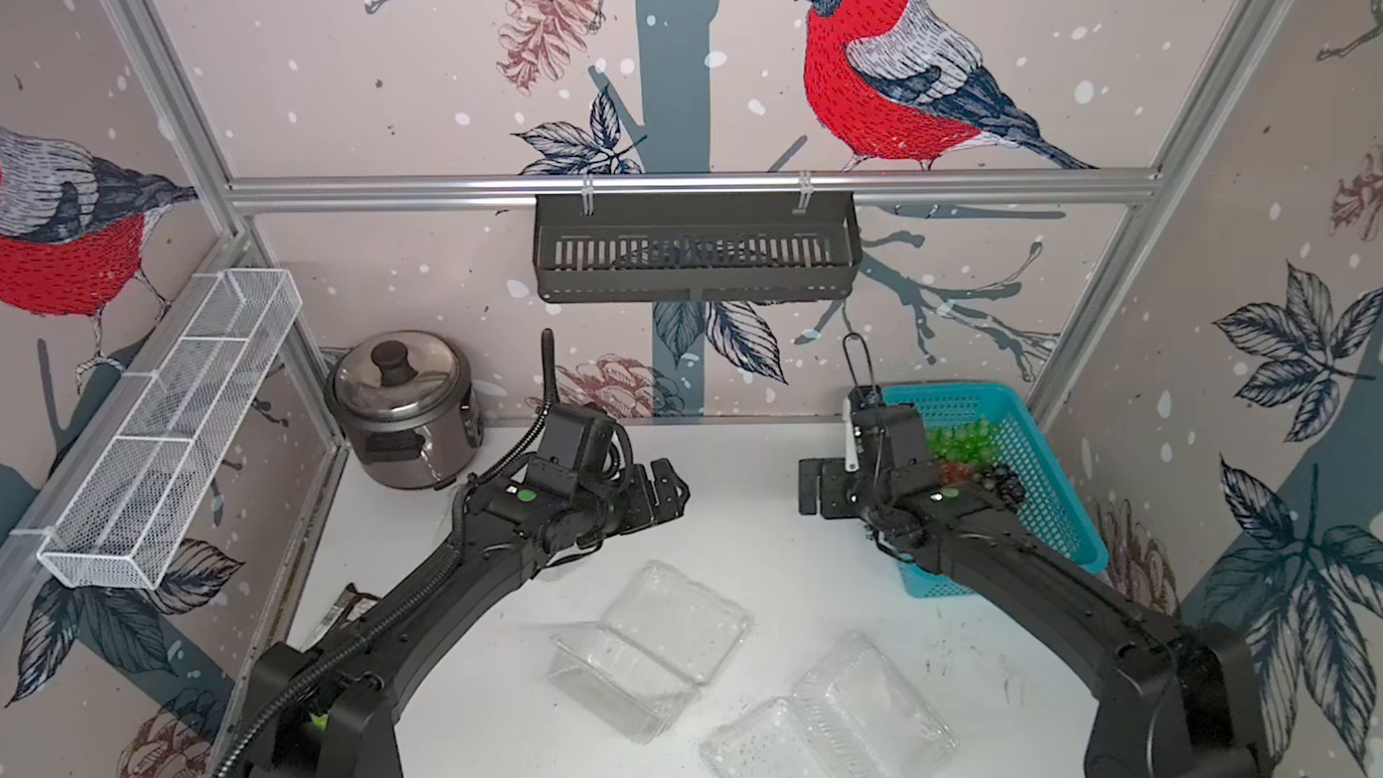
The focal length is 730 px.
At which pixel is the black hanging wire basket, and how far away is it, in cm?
(612, 247), 108.6 cm
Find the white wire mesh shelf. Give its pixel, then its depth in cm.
(126, 527), 71.0 cm
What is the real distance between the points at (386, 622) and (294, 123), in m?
0.721
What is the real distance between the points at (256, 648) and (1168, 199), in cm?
136.5
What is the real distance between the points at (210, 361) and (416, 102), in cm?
40.3
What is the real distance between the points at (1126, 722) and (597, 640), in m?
0.616
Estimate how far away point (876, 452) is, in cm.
69.2
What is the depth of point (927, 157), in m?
0.949
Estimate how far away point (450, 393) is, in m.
1.043
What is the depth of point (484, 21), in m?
0.832
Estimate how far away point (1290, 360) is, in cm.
73.2
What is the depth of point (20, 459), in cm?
68.7
